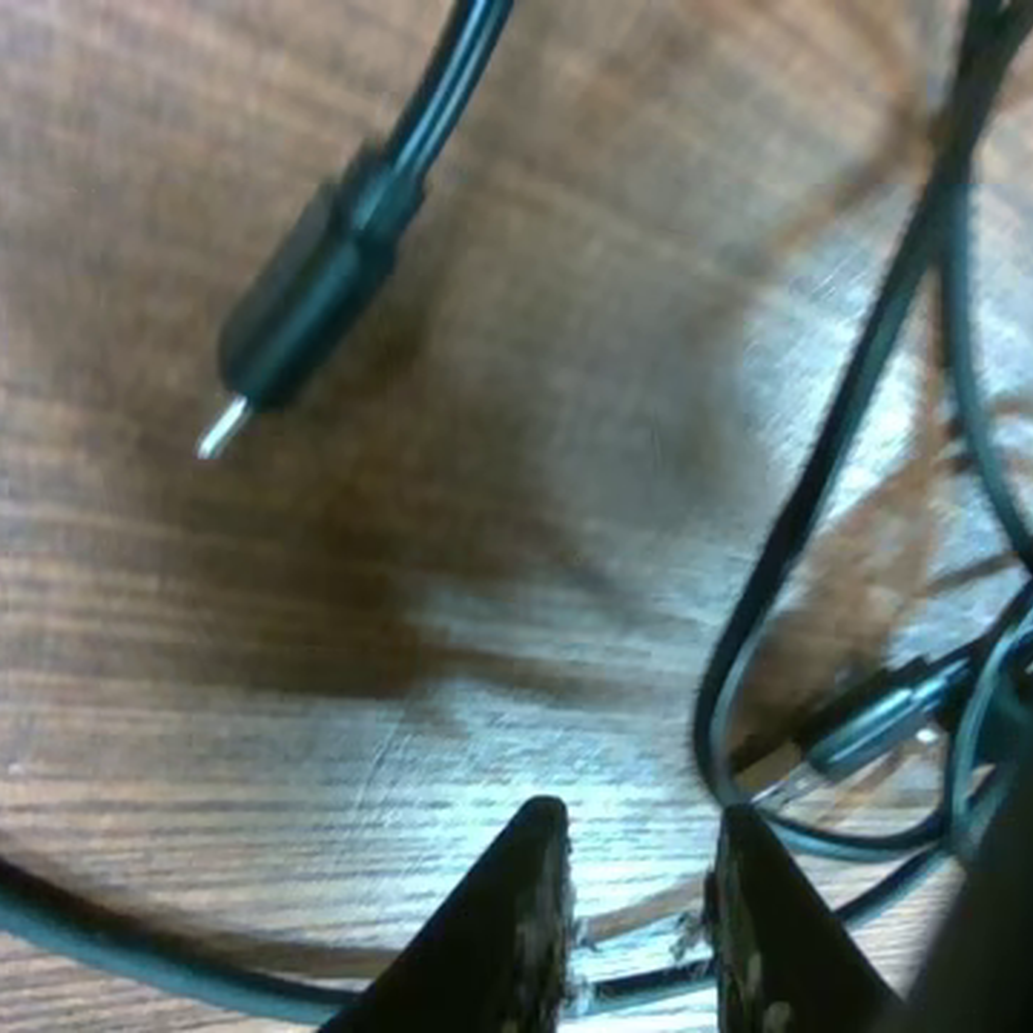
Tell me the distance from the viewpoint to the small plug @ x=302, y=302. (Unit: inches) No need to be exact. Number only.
3

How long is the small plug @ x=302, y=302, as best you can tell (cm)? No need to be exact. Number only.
3

